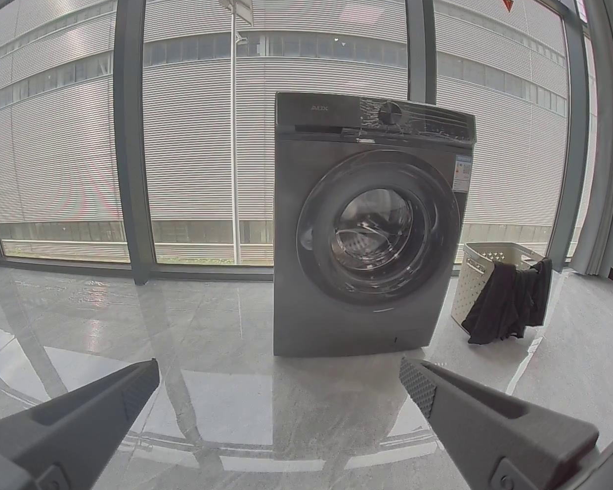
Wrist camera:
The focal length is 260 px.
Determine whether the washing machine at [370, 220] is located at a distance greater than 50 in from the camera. Nope
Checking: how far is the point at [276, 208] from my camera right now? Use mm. Approximately 664 mm
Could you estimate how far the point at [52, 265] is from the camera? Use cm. Approximately 120.0 cm
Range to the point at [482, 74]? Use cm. Approximately 116.9 cm
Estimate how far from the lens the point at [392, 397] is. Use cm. Approximately 72.0 cm
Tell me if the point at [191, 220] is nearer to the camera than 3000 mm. Yep
